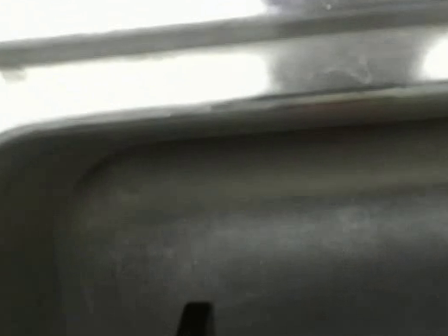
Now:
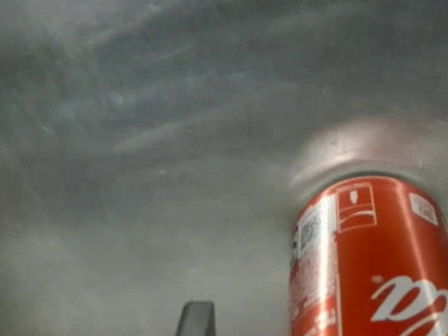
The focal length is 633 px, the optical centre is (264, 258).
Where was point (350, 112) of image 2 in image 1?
out of view
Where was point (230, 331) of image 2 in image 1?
out of view
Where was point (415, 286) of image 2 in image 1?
out of view
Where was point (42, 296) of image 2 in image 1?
out of view
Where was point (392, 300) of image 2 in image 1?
out of view
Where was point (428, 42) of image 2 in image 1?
out of view
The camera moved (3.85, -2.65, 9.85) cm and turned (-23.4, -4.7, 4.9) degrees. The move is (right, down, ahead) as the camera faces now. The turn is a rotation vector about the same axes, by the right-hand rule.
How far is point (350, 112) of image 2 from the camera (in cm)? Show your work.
Same point in image 1: out of view, so can't triangulate
Depth ≈ 19.8 cm
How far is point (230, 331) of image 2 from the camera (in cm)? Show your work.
Same point in image 1: out of view, so can't triangulate
Depth ≈ 25.4 cm
